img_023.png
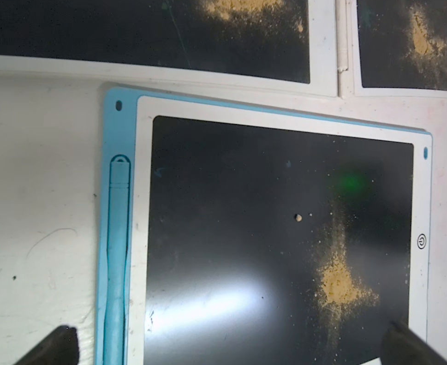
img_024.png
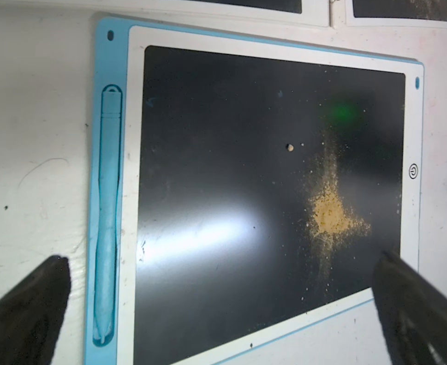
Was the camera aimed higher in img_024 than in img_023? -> no
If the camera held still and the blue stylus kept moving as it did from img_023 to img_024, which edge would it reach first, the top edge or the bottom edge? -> the top edge
